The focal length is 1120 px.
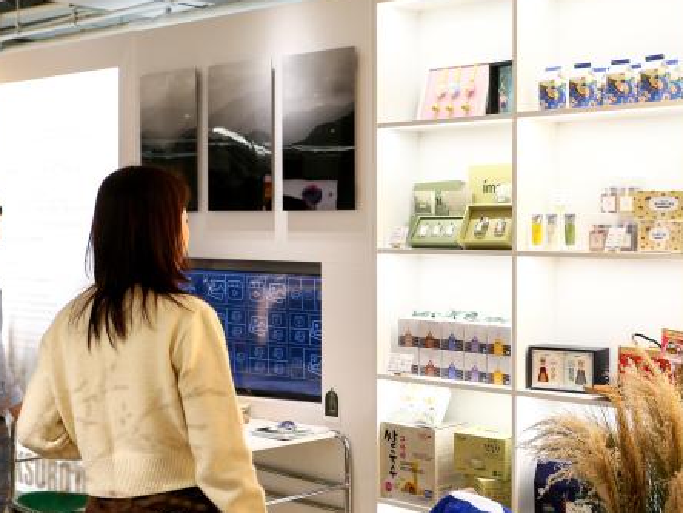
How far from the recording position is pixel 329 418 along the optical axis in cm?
451

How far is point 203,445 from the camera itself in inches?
93.4

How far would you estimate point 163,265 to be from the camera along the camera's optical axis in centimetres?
249

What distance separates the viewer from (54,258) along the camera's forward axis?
5.89 metres

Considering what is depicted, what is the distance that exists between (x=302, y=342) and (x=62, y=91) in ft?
6.96

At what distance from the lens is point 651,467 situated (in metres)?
2.95

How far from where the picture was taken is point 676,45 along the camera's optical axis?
3.73 m

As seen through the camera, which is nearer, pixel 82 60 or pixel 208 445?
pixel 208 445

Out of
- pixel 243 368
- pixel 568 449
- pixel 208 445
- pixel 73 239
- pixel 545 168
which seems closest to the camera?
pixel 208 445

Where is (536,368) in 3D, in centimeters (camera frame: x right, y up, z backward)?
(67, -38, -382)

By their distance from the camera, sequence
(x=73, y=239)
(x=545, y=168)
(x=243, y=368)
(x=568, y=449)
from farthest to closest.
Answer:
(x=73, y=239)
(x=243, y=368)
(x=545, y=168)
(x=568, y=449)

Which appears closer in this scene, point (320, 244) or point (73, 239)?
point (320, 244)

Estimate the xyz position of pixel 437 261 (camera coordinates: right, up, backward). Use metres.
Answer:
(0.38, -0.02, -4.41)

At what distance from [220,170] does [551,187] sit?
1.55 m

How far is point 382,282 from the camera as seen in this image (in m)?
4.33

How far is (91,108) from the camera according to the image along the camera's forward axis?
18.6 ft

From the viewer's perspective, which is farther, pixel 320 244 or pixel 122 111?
pixel 122 111

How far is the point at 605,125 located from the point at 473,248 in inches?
24.9

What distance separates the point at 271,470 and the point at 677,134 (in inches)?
86.9

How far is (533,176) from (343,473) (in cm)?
144

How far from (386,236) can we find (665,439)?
5.41ft

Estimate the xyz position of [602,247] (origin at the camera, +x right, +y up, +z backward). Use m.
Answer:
(0.85, 0.03, -3.64)

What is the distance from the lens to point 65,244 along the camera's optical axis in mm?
5827
